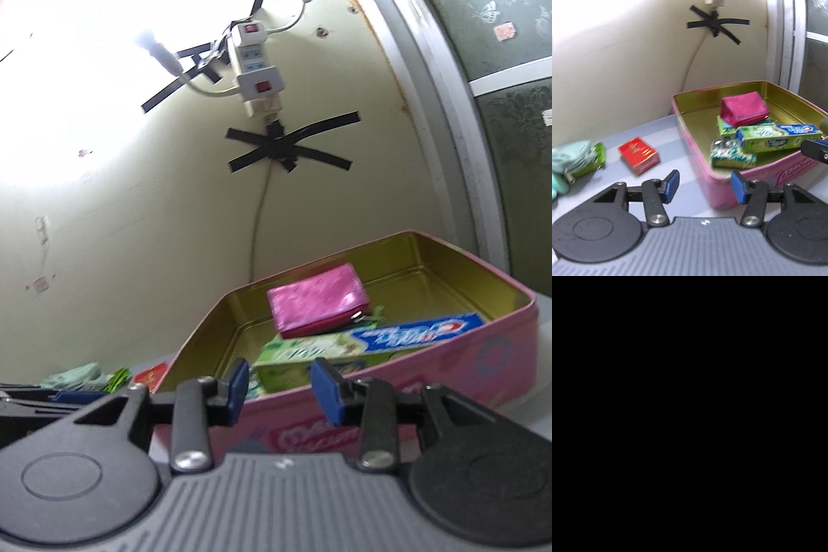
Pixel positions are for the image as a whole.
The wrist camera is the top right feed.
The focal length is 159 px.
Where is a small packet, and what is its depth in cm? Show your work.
Pixel: (732, 156)
Endpoints: (710, 151), (756, 155)
Size in pixels = √((756 − 710)² + (155 − 151)²) = 46 px
True size ≈ 7.8 cm
Depth = focal length × true size / size in pixels = 159 × 7.8 / 46 = 27.0 cm
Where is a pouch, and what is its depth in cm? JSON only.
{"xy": [743, 111], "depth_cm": 31.2}
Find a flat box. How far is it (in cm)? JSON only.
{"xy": [725, 128], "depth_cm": 31.8}
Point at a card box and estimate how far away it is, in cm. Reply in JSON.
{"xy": [638, 155], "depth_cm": 27.4}
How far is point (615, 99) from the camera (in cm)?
34.5
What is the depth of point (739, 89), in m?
0.45
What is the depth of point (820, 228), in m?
0.05
